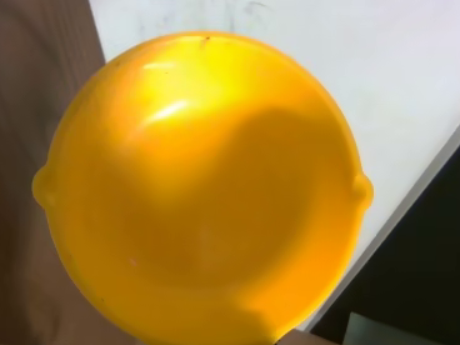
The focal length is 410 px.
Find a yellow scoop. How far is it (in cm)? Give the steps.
Pixel: (205, 184)
Edges: (129, 332), (280, 53)
Size in pixels = √((280 − 129)² + (332 − 53)²) = 317 px
Real size ≈ 6.7 cm
Distance = focal length × real size ÷ size in pixels = 410 × 6.7 ÷ 317 = 8.7 cm
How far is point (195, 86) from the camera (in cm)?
9.1
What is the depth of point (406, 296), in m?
0.980
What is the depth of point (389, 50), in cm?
31.3
